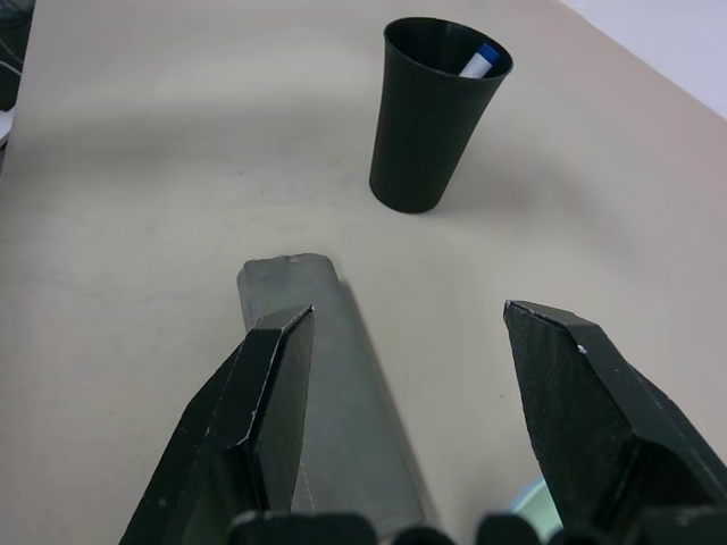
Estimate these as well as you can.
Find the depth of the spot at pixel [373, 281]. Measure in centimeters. 26.8
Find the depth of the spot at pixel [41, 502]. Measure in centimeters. 17.8
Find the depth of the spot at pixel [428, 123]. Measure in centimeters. 26.7
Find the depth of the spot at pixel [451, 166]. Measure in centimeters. 30.1
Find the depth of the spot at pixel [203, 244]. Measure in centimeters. 26.8
